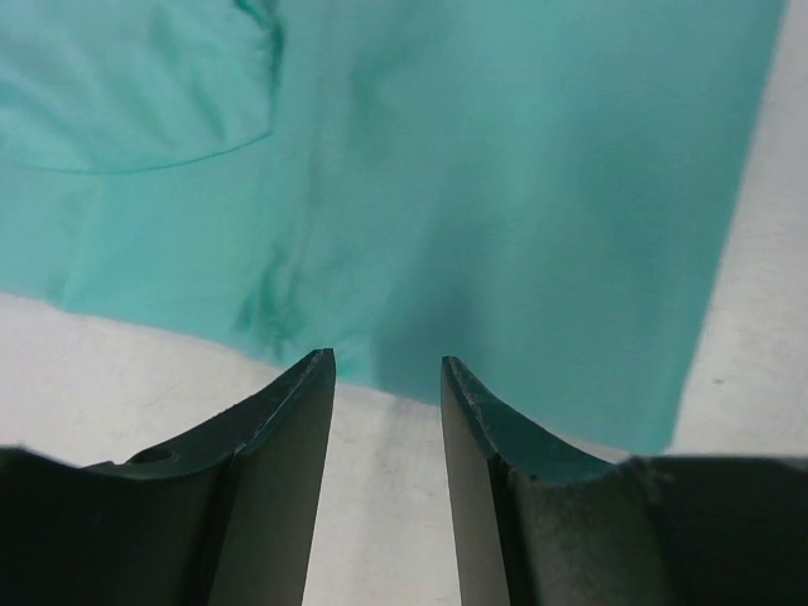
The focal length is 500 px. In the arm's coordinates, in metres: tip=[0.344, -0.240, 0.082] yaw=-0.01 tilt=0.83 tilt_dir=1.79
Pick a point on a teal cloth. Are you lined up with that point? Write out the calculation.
Teal cloth: pixel (399, 183)
Where the gripper would land if lowered vertically: (429, 337)
Offset right in the image: about -0.013 m
Offset up in the image: about 0.064 m
Image right, in the arm's axes = (cos(yaw), sin(yaw)) = (cos(-0.01), sin(-0.01)) = (1.000, -0.010)
Image up, in the arm's axes = (-sin(yaw), cos(yaw)) = (0.010, 1.000)
Move = offset right * image right + offset up * image up = -0.013 * (1.000, -0.010) + 0.064 * (0.010, 1.000) = (-0.012, 0.064) m
Goal = tip + move = (0.344, -0.240) + (-0.012, 0.064) = (0.332, -0.176) m
Length of the move = sqrt((-0.012)^2 + 0.064^2) = 0.065 m
Lined up (within 0.02 m)? 0.065 >= 0.02, so no
